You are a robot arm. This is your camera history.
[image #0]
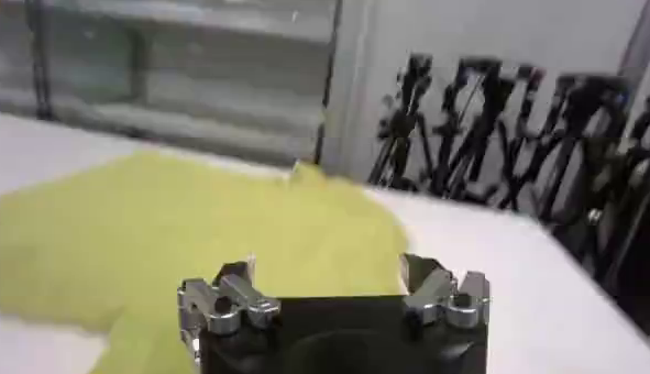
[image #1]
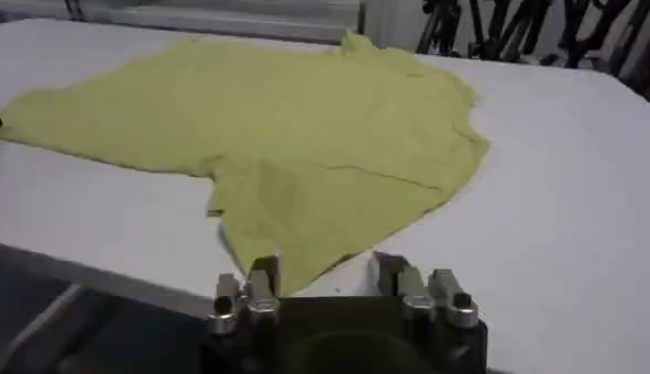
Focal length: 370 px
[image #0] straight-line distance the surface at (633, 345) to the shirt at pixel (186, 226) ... 39.5 cm
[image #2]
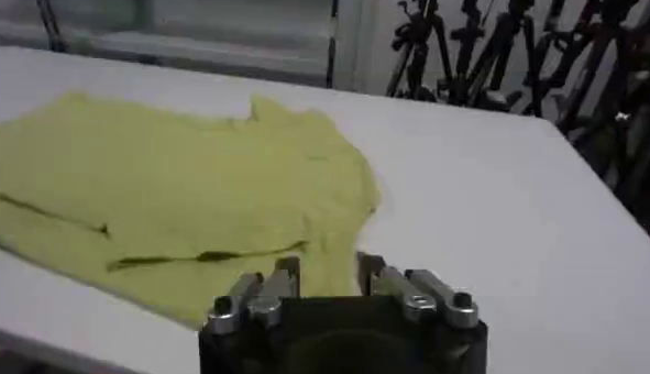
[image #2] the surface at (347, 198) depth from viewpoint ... 38.7 cm
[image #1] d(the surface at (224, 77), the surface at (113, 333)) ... 85.1 cm
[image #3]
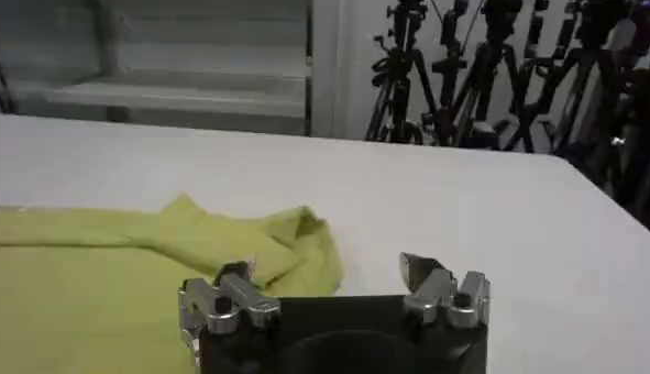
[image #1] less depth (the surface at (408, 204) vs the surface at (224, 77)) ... the surface at (408, 204)
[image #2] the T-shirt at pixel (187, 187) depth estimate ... 38.6 cm
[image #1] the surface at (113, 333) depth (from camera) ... 98.9 cm
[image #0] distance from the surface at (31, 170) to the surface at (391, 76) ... 139.2 cm
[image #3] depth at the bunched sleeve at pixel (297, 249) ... 33.7 cm
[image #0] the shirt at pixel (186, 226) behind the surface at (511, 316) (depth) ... 6.2 cm
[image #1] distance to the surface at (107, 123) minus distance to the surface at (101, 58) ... -20.8 cm
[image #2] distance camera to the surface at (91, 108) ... 54.5 cm
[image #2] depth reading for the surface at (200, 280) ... 27.9 cm
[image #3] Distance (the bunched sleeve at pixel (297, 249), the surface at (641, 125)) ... 118.9 cm
